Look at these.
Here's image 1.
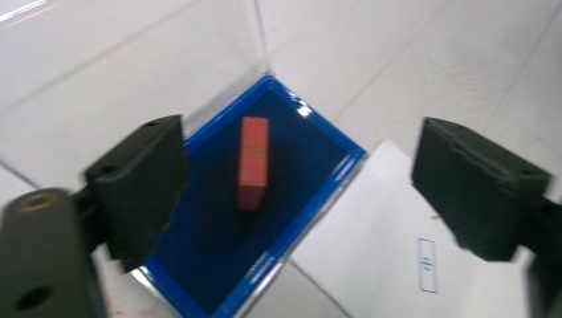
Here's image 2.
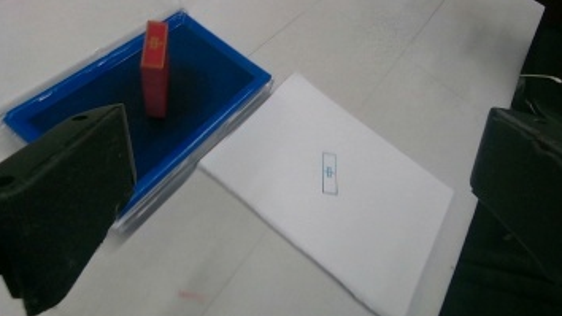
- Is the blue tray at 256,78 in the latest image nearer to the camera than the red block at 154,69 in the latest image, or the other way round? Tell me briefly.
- The red block is nearer.
